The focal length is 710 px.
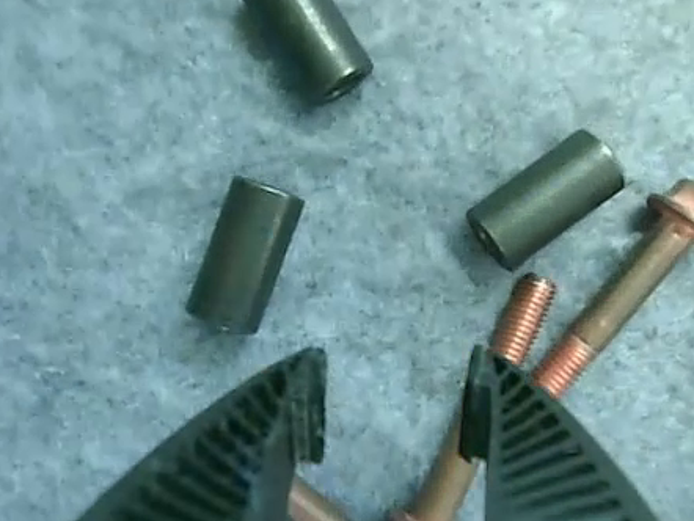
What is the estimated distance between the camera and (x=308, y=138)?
0.174 metres

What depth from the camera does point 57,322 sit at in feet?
0.582

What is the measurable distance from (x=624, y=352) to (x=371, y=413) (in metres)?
0.065

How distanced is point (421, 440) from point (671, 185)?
8.9 centimetres

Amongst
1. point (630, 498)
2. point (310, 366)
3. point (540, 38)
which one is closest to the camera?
point (630, 498)

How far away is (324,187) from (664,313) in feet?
0.296

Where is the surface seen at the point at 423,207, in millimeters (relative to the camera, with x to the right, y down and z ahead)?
(19, -13, 174)

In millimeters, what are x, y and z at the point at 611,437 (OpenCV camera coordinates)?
(66, 44, 176)

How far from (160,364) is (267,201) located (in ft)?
0.166

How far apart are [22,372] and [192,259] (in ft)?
0.162

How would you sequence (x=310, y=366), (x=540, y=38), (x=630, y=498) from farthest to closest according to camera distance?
1. (x=540, y=38)
2. (x=310, y=366)
3. (x=630, y=498)

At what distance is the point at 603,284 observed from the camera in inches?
6.83

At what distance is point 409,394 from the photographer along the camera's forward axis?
0.176 metres

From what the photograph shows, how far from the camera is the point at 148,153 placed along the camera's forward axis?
0.175m

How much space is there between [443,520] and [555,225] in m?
0.073

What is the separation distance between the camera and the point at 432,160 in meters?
0.174

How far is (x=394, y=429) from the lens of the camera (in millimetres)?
177

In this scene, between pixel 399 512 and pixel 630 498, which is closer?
pixel 630 498

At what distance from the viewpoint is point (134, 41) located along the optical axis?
17.4 centimetres

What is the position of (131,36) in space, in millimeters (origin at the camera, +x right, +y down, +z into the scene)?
(-52, -54, 174)

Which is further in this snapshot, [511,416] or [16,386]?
[16,386]

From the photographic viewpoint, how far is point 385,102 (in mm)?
173

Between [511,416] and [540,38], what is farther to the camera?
[540,38]
